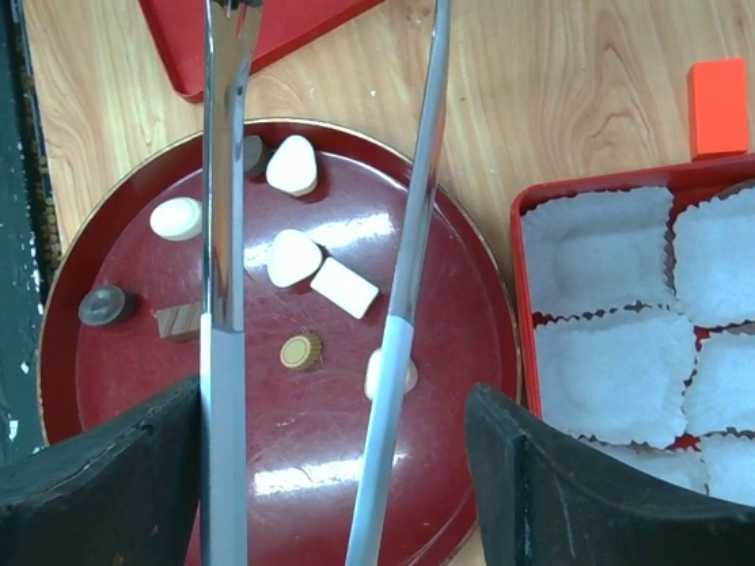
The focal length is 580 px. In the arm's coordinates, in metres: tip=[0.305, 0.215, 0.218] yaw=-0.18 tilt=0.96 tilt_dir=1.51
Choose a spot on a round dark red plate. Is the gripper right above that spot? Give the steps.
Round dark red plate: at (107, 365)
Where the gripper would land: (409, 376)
Error right in the image ≈ -0.202 m
Error up in the image ≈ 0.007 m
Image right, in the arm's axes = (cos(yaw), sin(yaw)) = (cos(-0.18), sin(-0.18)) = (0.984, -0.179)
Image up, in the arm's axes = (-sin(yaw), cos(yaw)) = (0.179, 0.984)
Move = error right × image right + error up × image up = -0.202 × (0.984, -0.179) + 0.007 × (0.179, 0.984) = (-0.198, 0.043) m
Goal = tip + move = (0.305, 0.215) + (-0.198, 0.043) = (0.107, 0.258) m
Length of the move = √((-0.198)² + 0.043²) = 0.203 m
Lined up (within 0.02 m)? 0.203 ≥ 0.02, so no
